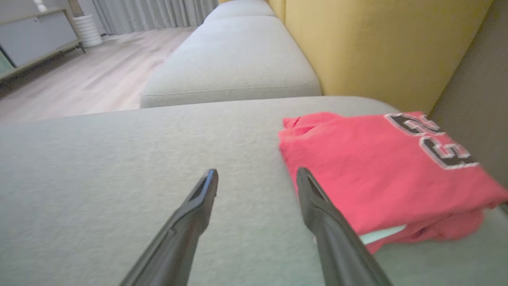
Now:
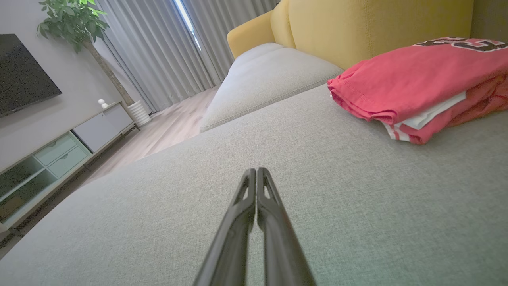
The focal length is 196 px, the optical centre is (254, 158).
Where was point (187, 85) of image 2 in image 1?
[157, 14]
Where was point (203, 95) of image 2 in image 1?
[173, 33]
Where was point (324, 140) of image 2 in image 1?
[251, 206]
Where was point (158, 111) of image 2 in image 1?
[114, 34]
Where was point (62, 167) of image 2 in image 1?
out of view
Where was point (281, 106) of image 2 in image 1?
[231, 118]
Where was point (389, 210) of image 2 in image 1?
out of view
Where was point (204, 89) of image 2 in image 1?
[175, 25]
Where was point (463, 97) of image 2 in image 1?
[402, 228]
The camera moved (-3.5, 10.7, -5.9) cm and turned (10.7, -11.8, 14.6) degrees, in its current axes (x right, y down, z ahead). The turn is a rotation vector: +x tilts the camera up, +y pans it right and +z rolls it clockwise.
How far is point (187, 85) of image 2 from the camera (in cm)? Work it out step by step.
Same point in image 1: (157, 14)
Lens distortion: small
Corrected for the turn = (157, 14) rotated by (-10.7, 11.8, -14.6) degrees = (187, 91)
Shift in y = 91 − 85 = 6 px, too small to triangulate
Estimated depth ≈ 362.2 cm
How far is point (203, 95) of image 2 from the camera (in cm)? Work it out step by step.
Same point in image 1: (173, 33)
Lens distortion: small
Corrected for the turn = (173, 33) rotated by (-10.7, 11.8, -14.6) degrees = (201, 101)
Shift in y = 101 − 95 = 6 px, too small to triangulate
Estimated depth ≈ 325.9 cm
